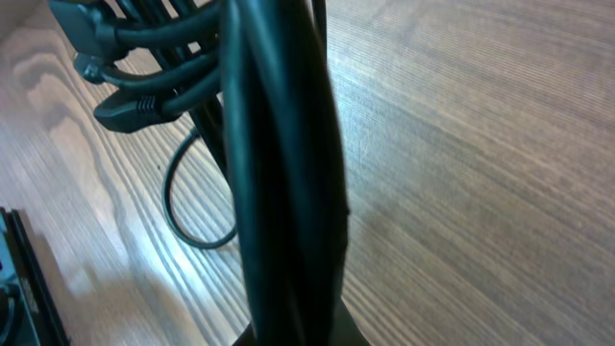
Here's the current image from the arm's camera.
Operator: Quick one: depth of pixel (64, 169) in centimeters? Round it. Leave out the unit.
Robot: 38
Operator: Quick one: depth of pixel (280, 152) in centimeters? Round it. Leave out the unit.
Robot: 6
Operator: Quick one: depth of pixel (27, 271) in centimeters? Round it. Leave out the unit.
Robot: 32
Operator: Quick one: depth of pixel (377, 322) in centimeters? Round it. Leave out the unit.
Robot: 20
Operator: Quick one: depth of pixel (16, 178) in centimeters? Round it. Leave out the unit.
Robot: 41
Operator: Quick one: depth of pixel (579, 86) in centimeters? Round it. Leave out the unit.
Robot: 21
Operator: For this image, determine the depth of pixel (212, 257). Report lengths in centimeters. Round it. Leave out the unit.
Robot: 26
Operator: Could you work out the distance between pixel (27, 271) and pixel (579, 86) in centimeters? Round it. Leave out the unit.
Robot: 51
